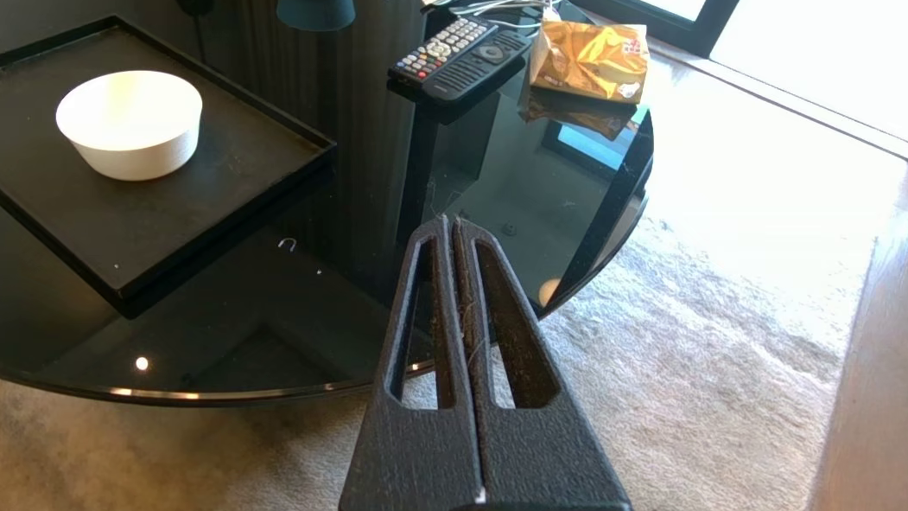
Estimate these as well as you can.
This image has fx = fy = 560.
### How far away does the tray @ column 127, row 230 sit from the point where this was shot?
Somewhere near 0.471 metres.

### I'd like to know the width of the small bowl @ column 127, row 116.
Something like 0.122 metres.

### Tell me the distance from the camera to the small bowl @ column 127, row 116.
The camera is 0.553 metres from the small bowl @ column 127, row 116.

### Using depth, how far is the tray @ column 127, row 230 from the small bowl @ column 127, row 116?
Somewhere around 0.150 metres.

